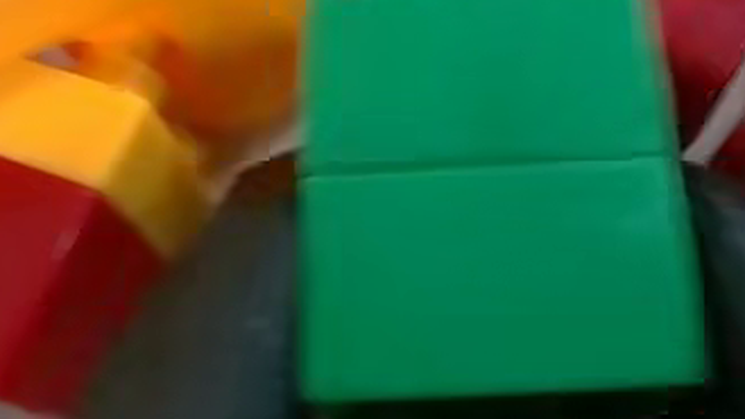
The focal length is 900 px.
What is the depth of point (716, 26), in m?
0.087
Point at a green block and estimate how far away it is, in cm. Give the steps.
Position in the image: (492, 241)
Edge pixels: (297, 204), (684, 191)
Size in pixels = sqrt((684 - 297)^2 + (204 - 191)^2) = 387 px
Actual size ≈ 3.3 cm
Depth = focal length * actual size / size in pixels = 900 * 3.3 / 387 = 7.7 cm
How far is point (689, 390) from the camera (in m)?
0.071
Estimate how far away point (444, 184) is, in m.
0.076
